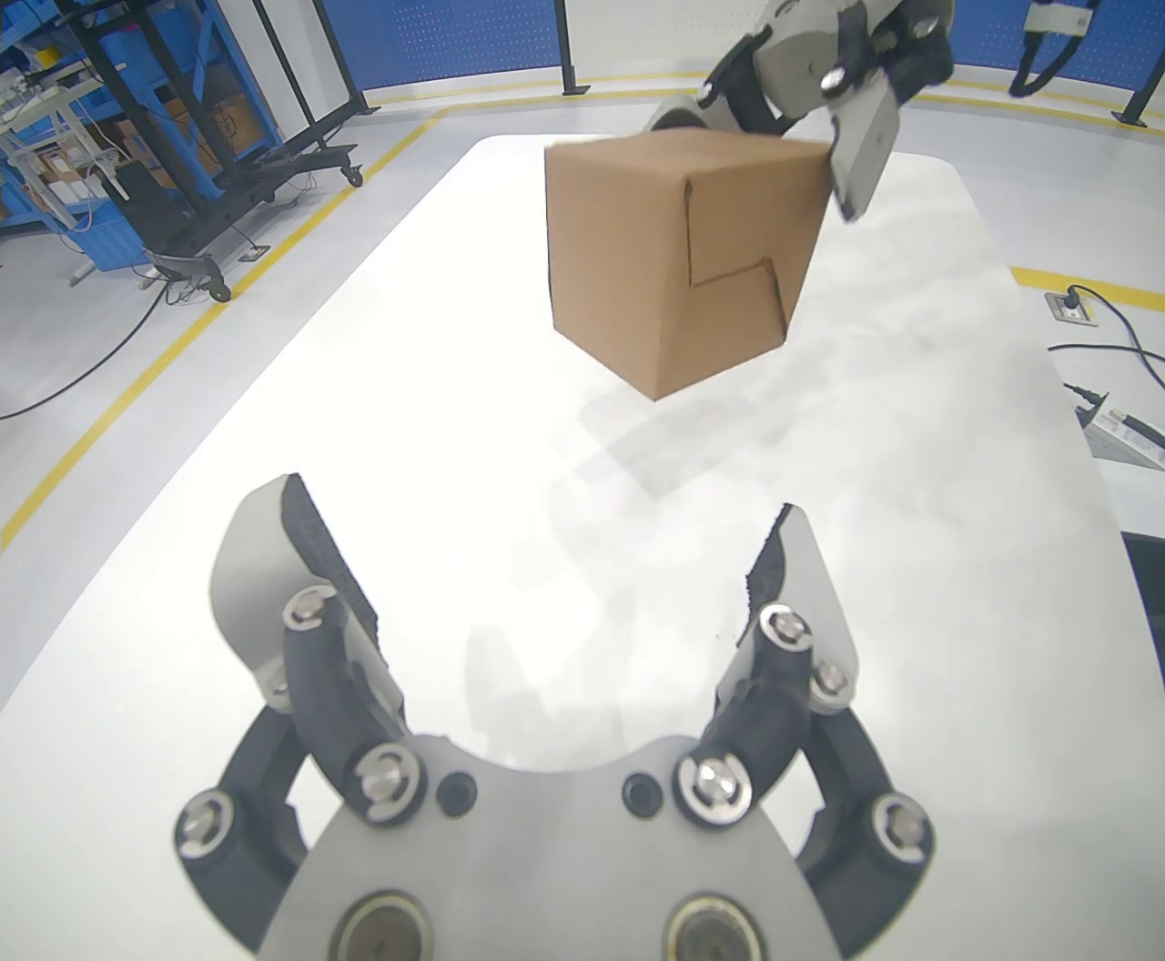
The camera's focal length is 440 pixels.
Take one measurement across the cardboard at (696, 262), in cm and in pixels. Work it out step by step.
Actual size ~ 10.9 cm
Edge pixels: (549, 268), (809, 259)
Size in the image = sqrt((809 - 549)**2 + (268 - 259)**2) = 260 px
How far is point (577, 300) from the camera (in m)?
0.196
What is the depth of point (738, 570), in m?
0.227
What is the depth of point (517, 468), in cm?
27.7
